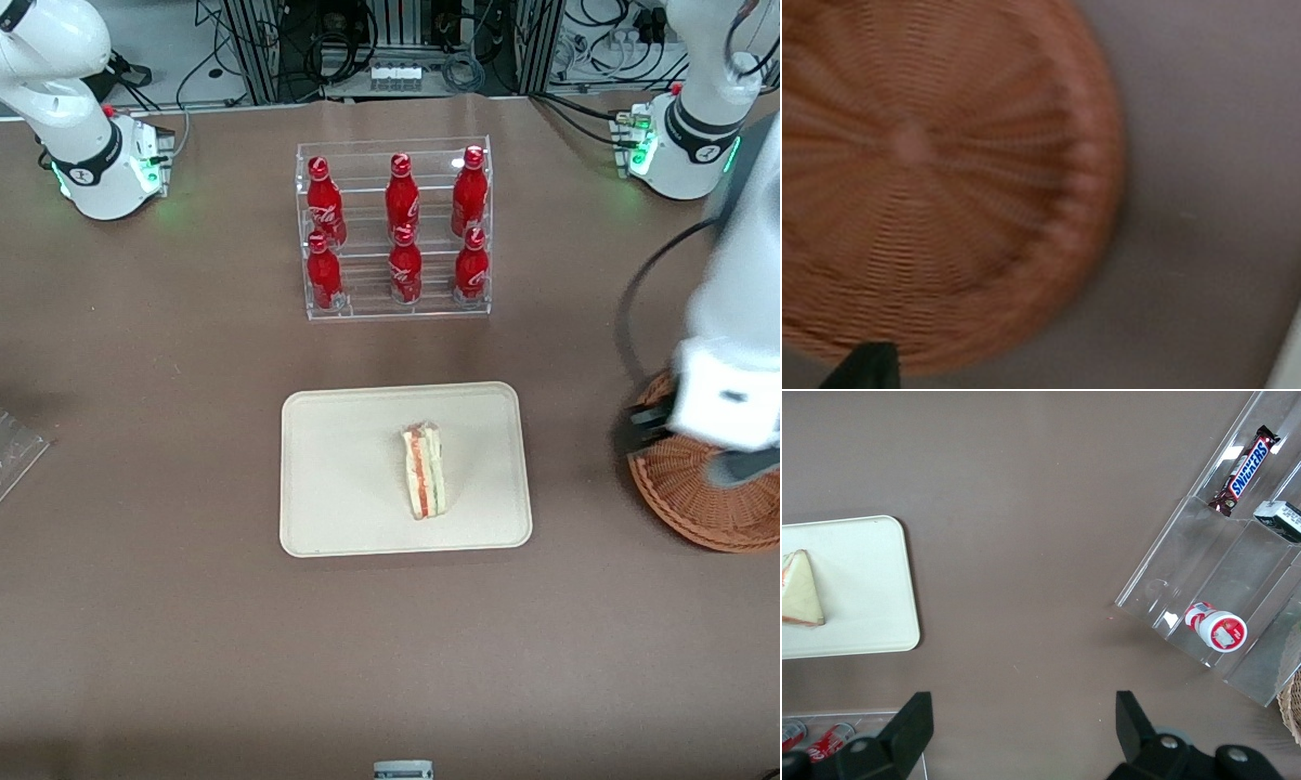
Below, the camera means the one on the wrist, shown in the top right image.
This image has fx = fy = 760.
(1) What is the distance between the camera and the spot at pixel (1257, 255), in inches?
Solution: about 20.3 inches
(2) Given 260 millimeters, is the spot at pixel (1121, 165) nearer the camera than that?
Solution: nope
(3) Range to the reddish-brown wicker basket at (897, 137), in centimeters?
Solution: about 54.1 centimeters
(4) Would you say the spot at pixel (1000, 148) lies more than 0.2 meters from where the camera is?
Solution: yep
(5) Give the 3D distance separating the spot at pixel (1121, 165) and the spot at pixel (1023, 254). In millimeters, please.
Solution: about 88 millimeters
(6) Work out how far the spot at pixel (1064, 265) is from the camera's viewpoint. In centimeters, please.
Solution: about 49.1 centimeters
